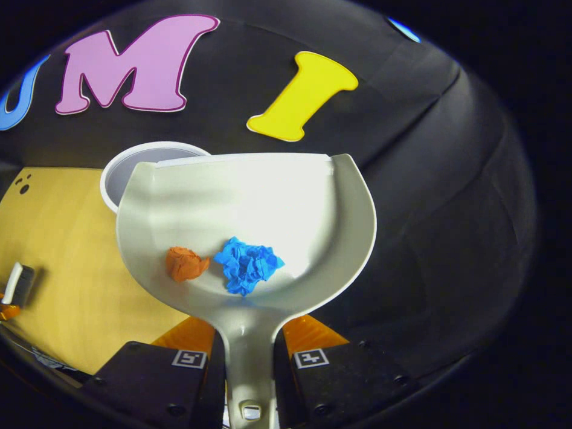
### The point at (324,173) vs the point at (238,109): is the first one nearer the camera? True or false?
true

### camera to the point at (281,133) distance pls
43.7 centimetres

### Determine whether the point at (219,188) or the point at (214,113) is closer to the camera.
the point at (219,188)

